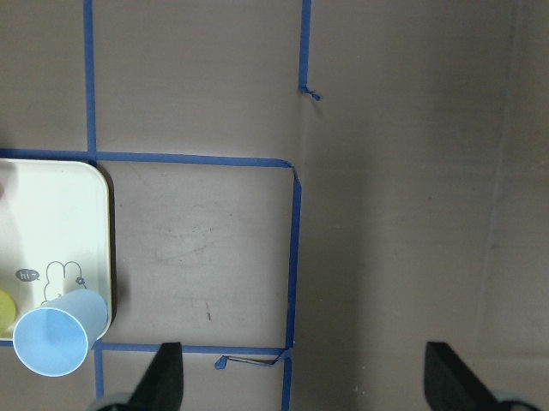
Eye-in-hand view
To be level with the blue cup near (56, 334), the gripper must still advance 0.29 meters.
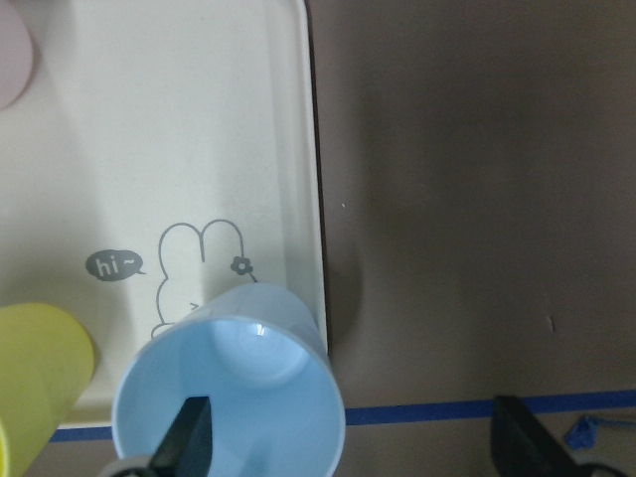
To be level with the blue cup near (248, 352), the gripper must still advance 0.06 meters.
